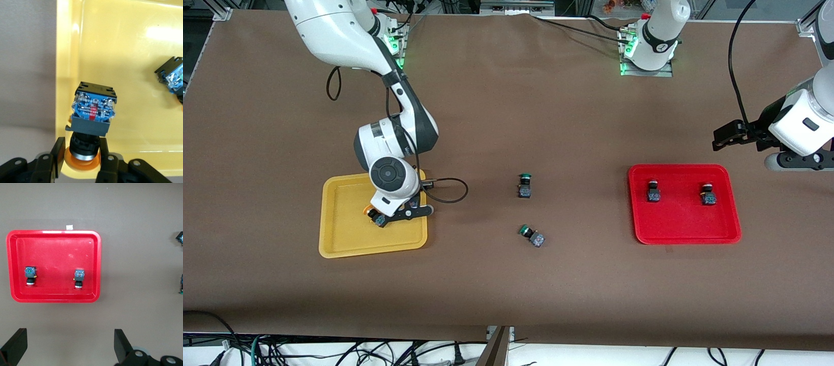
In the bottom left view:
(1) how far do the fingers have to go forward to get to the red tray near (53, 244)
(in mm) A rough figure will do.
Solution: 389
(2) To get my fingers lined up with the red tray near (53, 244), which way and how far do I move sideways? (in mm) A rough figure will do.
Solution: 90 to the left
(3) Looking through the wrist camera, do I go up or down to face the red tray near (53, 244) head-on?
Solution: up
